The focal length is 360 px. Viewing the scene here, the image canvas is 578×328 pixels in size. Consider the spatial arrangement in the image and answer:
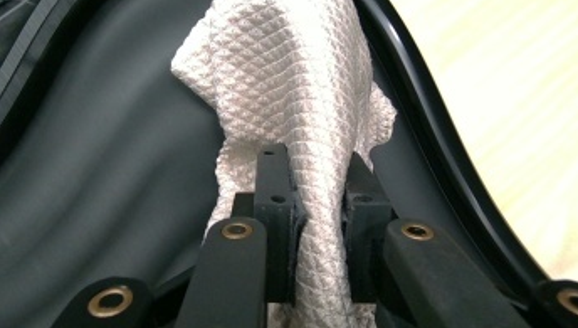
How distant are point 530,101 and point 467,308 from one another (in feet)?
1.071

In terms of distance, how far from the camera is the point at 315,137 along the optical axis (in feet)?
0.297

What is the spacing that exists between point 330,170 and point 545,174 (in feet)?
0.907

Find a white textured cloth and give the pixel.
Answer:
(296,81)

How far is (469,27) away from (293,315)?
0.360m

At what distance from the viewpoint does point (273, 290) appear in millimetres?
84

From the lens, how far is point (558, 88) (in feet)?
1.045

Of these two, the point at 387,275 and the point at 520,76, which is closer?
the point at 387,275

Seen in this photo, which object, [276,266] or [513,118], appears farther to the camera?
[513,118]

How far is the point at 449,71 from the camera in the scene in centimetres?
33.8

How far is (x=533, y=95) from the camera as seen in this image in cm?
31.8

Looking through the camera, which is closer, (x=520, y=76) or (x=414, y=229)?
(x=414, y=229)

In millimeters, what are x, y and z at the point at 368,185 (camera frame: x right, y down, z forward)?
(19, 5, 88)

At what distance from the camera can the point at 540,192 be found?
285mm

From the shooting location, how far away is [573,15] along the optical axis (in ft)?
1.134

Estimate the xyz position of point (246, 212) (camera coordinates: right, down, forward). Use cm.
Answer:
(-1.0, 1.2, 8.6)

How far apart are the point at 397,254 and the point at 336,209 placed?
0.022 meters

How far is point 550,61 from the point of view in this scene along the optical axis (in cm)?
33.0
